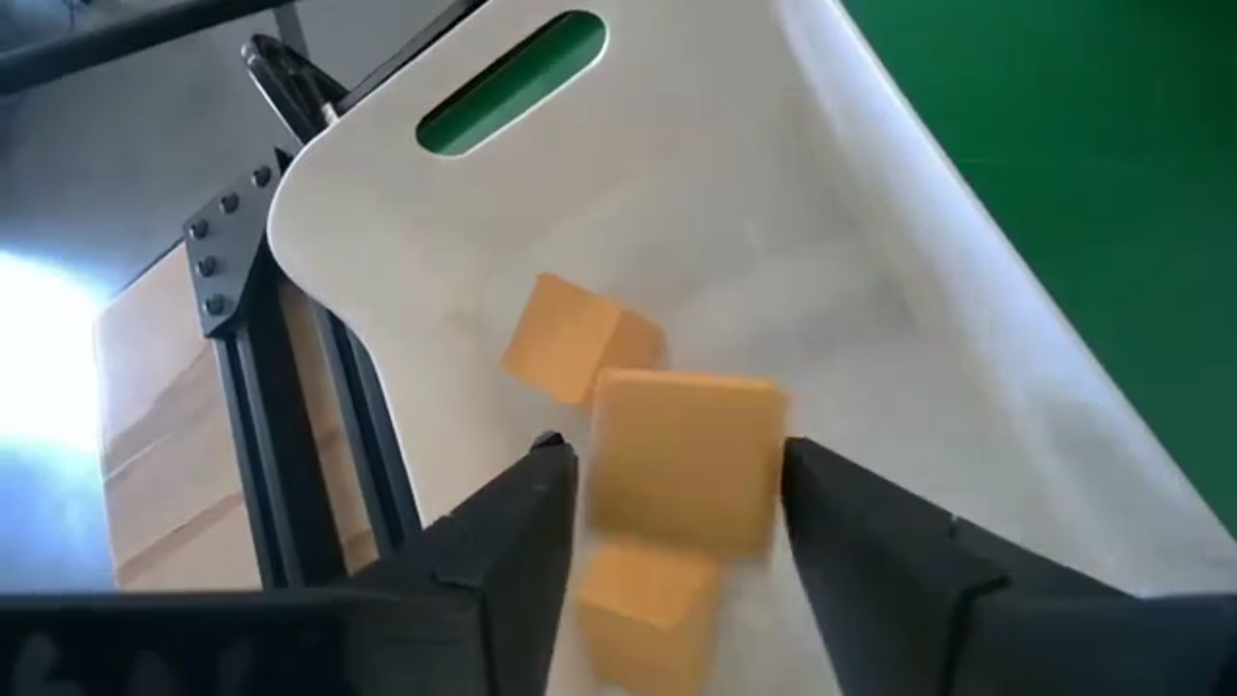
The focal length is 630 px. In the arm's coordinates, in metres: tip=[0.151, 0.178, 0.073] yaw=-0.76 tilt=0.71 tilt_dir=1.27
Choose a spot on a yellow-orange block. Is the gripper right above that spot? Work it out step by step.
Yellow-orange block: at (685, 459)
Going straight down, the gripper lands at: (681, 462)
Error right in the picture ≈ 0.002 m
Error up in the picture ≈ -0.001 m
Picture right, in the arm's axes = (cos(yaw), sin(yaw)) = (cos(-0.76), sin(-0.76)) = (0.725, -0.689)
Picture up, in the arm's axes = (-sin(yaw), cos(yaw)) = (0.689, 0.725)
Move = error right · picture right + error up · picture up = 0.002 · (0.725, -0.689) + (-0.001) · (0.689, 0.725) = (0.001, -0.002) m
New position = tip + move = (0.151, 0.178) + (0.001, -0.002) = (0.152, 0.176) m
Distance to move = √(0.001² + (-0.002)²) = 0.002 m
Lined up (within 0.02 m)? 0.002 < 0.02, so yes
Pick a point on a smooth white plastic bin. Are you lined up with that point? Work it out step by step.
Smooth white plastic bin: at (928, 331)
Going straight down, the gripper lands at: (681, 462)
Error right in the picture ≈ 0.049 m
Error up in the picture ≈ 0.038 m
Picture right, in the arm's axes = (cos(yaw), sin(yaw)) = (cos(-0.76), sin(-0.76)) = (0.725, -0.689)
Picture up, in the arm's axes = (-sin(yaw), cos(yaw)) = (0.689, 0.725)
Move = error right · picture right + error up · picture up = 0.049 · (0.725, -0.689) + 0.038 · (0.689, 0.725) = (0.062, -0.006) m
New position = tip + move = (0.151, 0.178) + (0.062, -0.006) = (0.213, 0.172) m
Distance to move = √(0.062² + (-0.006)²) = 0.062 m
Lined up (within 0.02 m)? 0.062 ≥ 0.02, so no
